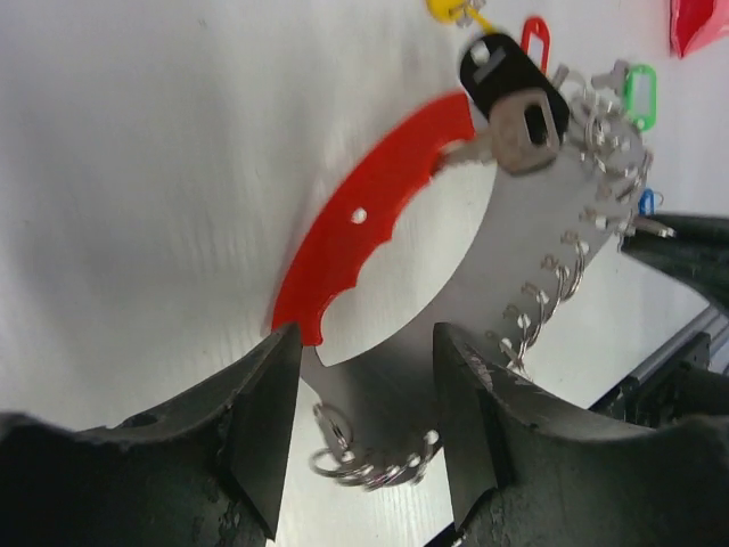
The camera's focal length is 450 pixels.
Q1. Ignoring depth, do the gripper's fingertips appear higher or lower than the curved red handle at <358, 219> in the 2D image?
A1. lower

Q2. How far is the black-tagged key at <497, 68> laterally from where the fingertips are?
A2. right 4.4 centimetres

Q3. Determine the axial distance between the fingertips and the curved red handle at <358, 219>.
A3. about 4.3 centimetres

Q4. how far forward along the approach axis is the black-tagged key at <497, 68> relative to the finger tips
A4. about 6.4 centimetres

